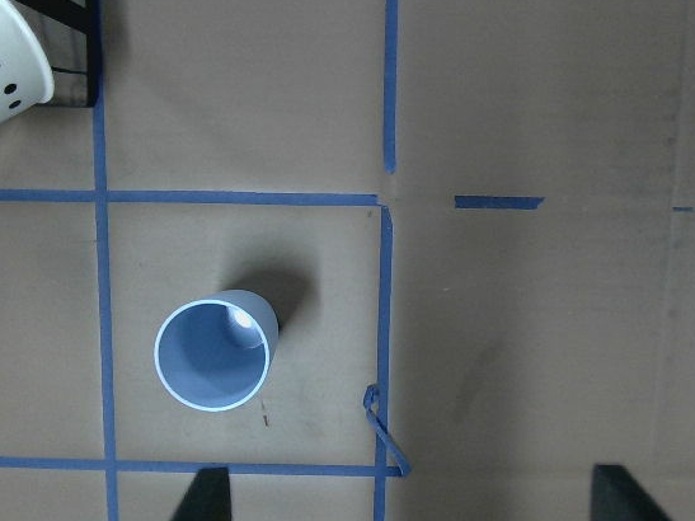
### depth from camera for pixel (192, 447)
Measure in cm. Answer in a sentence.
Pixel (192, 447) sits 52.9cm from the camera.

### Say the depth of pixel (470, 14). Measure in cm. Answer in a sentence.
In camera coordinates, pixel (470, 14) has a depth of 46.7cm.

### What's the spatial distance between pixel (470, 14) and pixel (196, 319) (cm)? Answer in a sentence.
Measured in 3D, the distance from pixel (470, 14) to pixel (196, 319) is 32.9cm.

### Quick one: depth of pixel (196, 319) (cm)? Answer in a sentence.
The camera sees pixel (196, 319) at a depth of 47.4cm.

